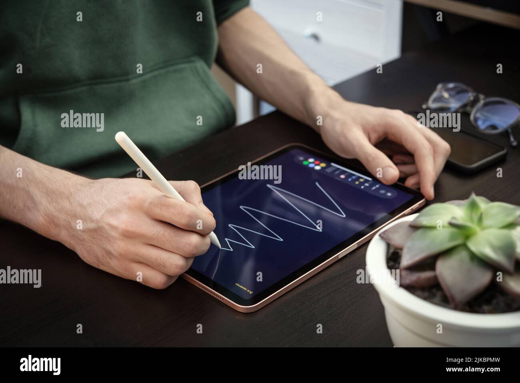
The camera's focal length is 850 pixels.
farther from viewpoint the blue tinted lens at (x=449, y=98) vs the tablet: the blue tinted lens
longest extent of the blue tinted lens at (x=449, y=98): 5.6cm
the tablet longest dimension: 24.0cm
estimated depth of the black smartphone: 99.1cm
